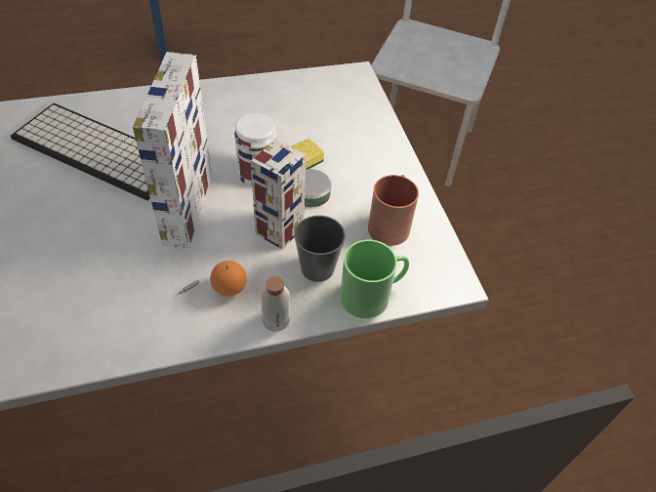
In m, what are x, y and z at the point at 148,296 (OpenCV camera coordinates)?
(-0.322, 0.091, 1.131)

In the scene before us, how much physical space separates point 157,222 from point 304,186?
275mm

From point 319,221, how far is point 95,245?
0.433 metres

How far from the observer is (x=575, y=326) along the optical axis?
2231mm

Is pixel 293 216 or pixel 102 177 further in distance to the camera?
pixel 102 177

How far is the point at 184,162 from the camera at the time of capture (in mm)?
1105

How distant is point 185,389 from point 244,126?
1.088 metres

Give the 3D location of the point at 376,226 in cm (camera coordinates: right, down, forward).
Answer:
(9.4, -3.7, 120.8)

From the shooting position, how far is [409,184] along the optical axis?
1.197 meters

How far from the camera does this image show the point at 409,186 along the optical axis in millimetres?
1202

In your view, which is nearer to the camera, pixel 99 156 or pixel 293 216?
pixel 293 216

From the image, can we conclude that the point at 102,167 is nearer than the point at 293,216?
No

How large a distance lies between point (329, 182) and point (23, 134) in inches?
26.24

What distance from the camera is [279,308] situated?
104.3cm

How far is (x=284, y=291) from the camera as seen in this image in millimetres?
1038

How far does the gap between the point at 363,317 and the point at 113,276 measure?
464mm

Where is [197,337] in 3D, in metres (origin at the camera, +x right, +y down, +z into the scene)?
(-0.225, 0.158, 1.084)

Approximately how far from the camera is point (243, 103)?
1481mm

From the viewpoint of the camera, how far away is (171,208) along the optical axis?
1.116 metres

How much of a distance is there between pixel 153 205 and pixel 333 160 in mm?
430

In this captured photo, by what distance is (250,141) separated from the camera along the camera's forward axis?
121.3cm
